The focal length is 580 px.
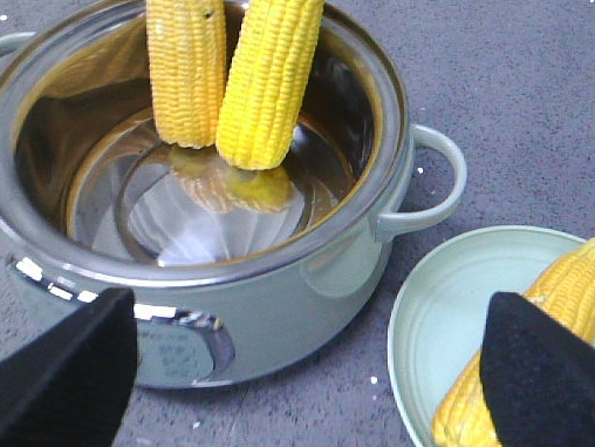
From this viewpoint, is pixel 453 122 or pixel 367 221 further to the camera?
pixel 453 122

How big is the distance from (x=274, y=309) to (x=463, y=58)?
0.386m

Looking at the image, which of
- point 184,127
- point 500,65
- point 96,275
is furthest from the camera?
point 500,65

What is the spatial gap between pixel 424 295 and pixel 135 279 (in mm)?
203

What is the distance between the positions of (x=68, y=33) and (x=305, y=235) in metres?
0.212

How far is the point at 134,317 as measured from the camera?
0.368 feet

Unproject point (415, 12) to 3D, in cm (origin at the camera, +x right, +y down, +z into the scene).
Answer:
(12.7, -22.7, 60.7)

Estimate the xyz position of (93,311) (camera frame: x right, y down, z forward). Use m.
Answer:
(-0.036, 0.015, 0.104)

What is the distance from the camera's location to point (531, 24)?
1.962ft

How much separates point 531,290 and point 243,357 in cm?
18.7

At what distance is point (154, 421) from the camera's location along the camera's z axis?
36.1cm

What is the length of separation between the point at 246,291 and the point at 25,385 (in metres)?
0.192

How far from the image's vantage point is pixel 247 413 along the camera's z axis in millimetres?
364

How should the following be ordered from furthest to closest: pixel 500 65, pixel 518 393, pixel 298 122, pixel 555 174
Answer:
1. pixel 500 65
2. pixel 555 174
3. pixel 298 122
4. pixel 518 393

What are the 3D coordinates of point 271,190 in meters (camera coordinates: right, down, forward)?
(-0.018, -0.024, 0.416)

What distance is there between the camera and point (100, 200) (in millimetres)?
404

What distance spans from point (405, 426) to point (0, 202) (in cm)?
25.8

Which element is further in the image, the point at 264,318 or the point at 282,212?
the point at 282,212

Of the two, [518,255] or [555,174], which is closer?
[518,255]

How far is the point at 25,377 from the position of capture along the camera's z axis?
0.084 m

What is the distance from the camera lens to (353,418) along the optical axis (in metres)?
0.361

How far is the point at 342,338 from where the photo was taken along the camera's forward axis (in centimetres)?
39.1

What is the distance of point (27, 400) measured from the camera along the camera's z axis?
0.078m
